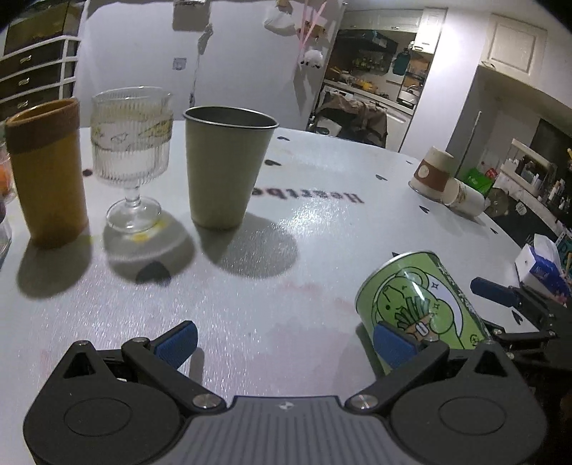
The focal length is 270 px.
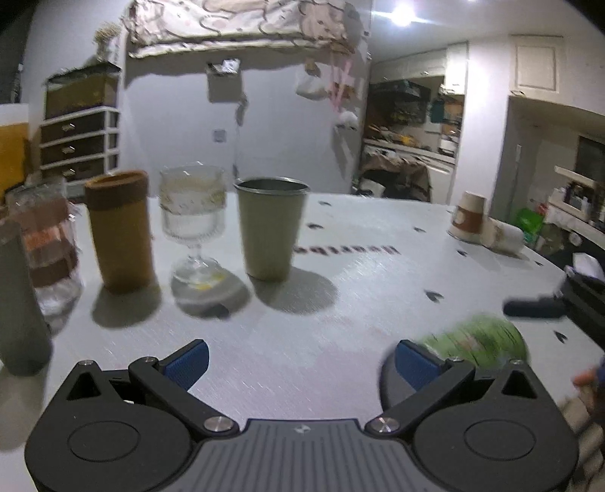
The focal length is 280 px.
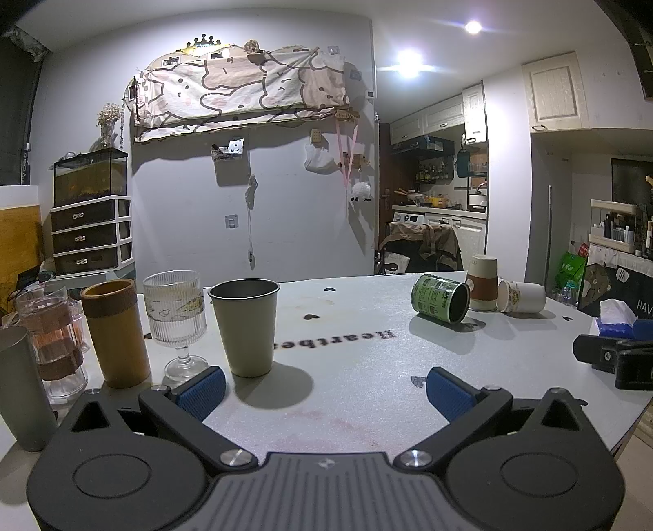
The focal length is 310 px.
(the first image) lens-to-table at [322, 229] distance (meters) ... 0.293
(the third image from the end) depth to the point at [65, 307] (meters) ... 0.141
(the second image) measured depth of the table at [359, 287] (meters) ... 0.327
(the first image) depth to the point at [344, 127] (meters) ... 1.246
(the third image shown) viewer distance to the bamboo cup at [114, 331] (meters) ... 0.285
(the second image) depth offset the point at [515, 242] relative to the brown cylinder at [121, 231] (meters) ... 0.250
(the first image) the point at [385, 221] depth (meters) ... 0.350
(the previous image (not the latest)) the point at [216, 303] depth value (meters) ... 0.272
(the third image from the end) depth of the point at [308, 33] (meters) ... 0.865
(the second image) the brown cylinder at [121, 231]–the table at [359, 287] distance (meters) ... 0.269
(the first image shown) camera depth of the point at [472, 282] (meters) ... 0.234
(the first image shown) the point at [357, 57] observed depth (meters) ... 2.703
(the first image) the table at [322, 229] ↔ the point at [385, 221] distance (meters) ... 0.115
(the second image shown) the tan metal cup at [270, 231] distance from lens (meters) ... 0.287
